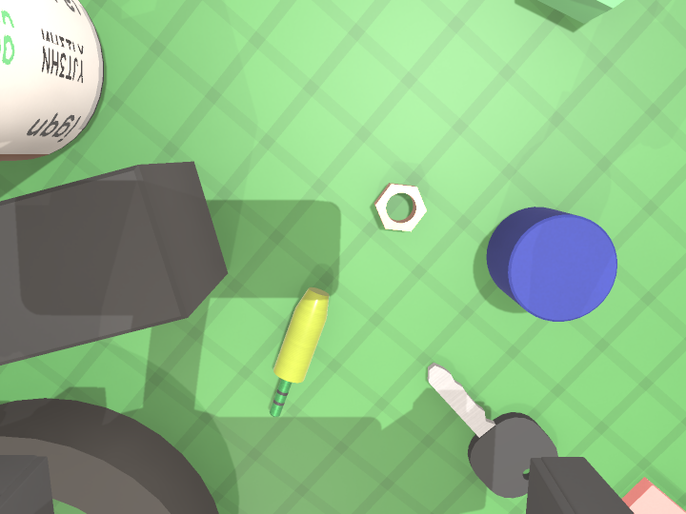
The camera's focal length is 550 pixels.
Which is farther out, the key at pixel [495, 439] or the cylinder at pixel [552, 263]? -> The key, I'd say.
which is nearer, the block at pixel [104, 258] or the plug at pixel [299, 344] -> The block is closer.
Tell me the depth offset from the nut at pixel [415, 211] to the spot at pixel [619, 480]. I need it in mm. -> Looks like 24 mm.
